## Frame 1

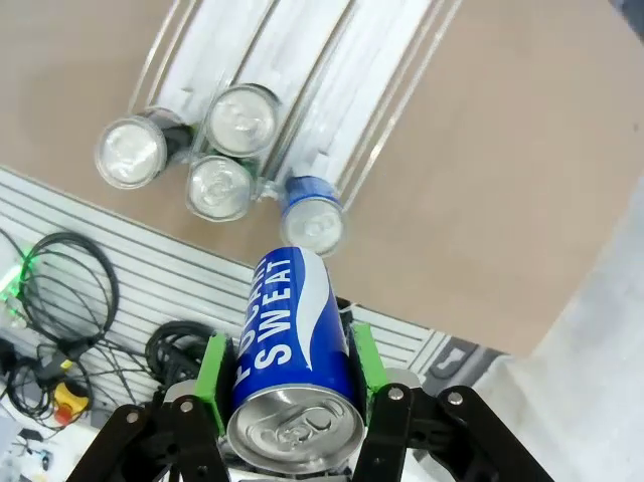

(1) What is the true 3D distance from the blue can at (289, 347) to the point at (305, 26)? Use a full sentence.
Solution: The segment joining the blue can at (289, 347) and the point at (305, 26) has a length of 13.2 inches.
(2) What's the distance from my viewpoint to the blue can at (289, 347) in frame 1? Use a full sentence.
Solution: The distance from the camera to the blue can at (289, 347) in frame 1 comes out to 5.0 inches.
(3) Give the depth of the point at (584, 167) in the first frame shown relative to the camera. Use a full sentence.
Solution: Measured from the camera, the point at (584, 167) in the first frame shown is 17.5 inches away.
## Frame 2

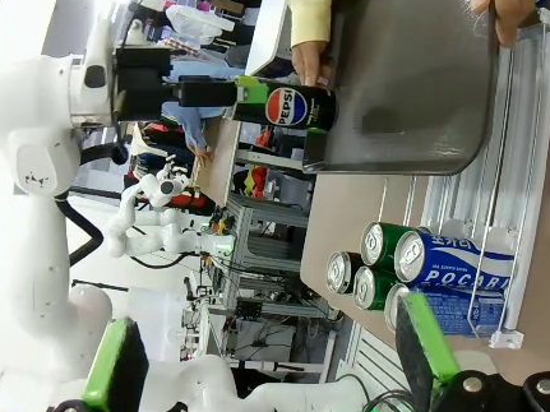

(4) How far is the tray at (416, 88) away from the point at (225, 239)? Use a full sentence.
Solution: The actual distance between the tray at (416, 88) and the point at (225, 239) is close to 84.1 inches.
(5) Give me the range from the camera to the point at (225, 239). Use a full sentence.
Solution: The depth at the point at (225, 239) is 99.7 inches.
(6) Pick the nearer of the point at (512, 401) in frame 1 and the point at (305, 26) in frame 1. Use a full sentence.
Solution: For the point at (512, 401) in frame 1 versus the point at (305, 26) in frame 1, closer to the camera is the point at (305, 26) in frame 1.
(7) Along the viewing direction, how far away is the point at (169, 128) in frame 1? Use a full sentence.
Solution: Seen from the camera, the point at (169, 128) in frame 1 lies at a depth of 10.2 inches.
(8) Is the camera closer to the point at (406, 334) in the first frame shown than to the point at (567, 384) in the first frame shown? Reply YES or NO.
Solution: YES
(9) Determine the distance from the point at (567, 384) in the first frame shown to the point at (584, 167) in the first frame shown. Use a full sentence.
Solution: A straight line from the point at (567, 384) in the first frame shown to the point at (584, 167) in the first frame shown would be 51.8 inches long.
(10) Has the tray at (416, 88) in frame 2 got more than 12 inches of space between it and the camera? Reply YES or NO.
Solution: YES
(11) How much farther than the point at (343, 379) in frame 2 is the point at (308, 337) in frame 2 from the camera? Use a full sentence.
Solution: Along the optical axis, the point at (308, 337) in frame 2 is offset behind the point at (343, 379) in frame 2 by 89.0 inches.
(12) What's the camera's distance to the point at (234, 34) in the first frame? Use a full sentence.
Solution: The depth of the point at (234, 34) in the first frame is 12.8 inches.
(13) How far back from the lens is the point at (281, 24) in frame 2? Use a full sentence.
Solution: Relative to the camera, the point at (281, 24) in frame 2 sits at a depth of 74.1 inches.
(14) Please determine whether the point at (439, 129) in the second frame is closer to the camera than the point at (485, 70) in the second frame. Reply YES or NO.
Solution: NO
